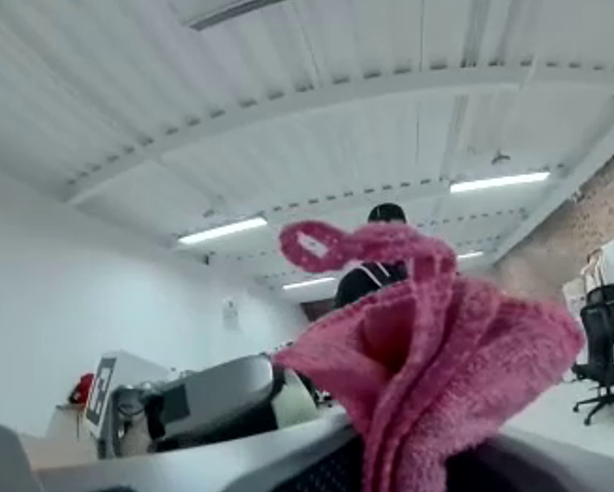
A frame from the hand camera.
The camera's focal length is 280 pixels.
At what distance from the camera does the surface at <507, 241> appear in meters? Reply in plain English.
Estimated at 4.86 m.
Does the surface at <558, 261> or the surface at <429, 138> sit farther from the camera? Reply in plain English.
I think the surface at <558, 261>.
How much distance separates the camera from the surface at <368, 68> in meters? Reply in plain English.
Roughly 1.93 m.
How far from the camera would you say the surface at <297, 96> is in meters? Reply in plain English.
Around 2.17 m.
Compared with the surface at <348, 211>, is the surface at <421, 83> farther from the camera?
no
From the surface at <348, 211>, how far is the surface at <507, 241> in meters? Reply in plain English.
My estimate is 3.73 m.
